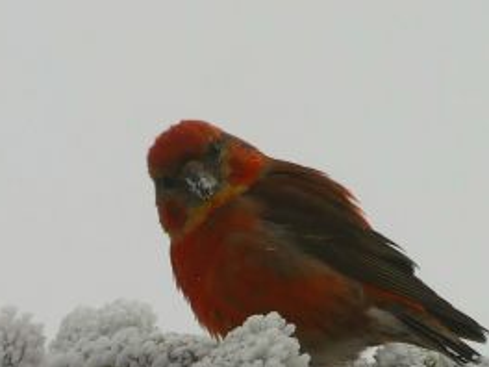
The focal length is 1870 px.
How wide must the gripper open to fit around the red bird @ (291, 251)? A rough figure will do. 7 centimeters
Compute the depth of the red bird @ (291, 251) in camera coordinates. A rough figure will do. 71 centimeters
